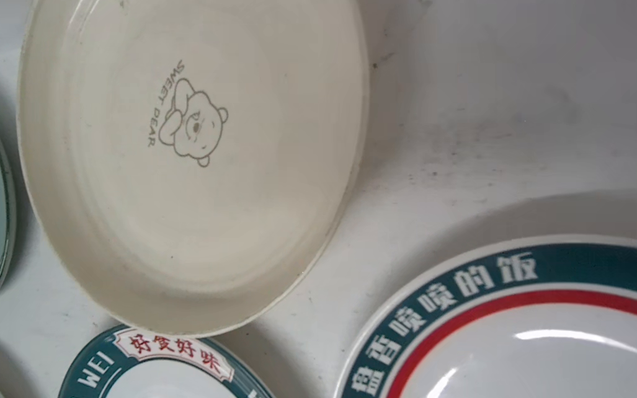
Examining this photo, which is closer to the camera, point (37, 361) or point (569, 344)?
point (569, 344)

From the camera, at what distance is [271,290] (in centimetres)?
19.3

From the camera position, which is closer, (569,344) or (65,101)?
(569,344)

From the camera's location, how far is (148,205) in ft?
0.755

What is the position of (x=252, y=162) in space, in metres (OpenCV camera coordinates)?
(-0.034, -0.016, 0.208)

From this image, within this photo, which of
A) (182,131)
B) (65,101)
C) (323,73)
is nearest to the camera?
(323,73)

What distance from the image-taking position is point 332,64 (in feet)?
0.634

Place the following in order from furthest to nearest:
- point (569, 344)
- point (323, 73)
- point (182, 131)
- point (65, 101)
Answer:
point (65, 101) → point (182, 131) → point (323, 73) → point (569, 344)

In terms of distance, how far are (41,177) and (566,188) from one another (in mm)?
271

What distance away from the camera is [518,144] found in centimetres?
17.1

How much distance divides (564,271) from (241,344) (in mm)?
148

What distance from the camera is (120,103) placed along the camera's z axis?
0.234 m

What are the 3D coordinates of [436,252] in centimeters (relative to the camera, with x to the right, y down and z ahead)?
(4.9, 2.2, 18.2)

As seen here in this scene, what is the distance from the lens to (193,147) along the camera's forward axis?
219mm

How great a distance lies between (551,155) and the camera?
0.551 ft

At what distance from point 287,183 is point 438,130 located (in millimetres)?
70

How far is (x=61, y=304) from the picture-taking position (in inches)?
10.15

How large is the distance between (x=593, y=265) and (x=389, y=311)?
7.3cm

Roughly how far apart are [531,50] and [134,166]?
0.650 feet

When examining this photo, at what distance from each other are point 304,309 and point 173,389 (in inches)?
3.75

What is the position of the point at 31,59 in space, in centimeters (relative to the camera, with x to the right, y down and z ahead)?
(-16.7, -7.5, 23.3)

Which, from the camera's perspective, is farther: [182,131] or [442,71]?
[182,131]

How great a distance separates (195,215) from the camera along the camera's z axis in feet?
0.722
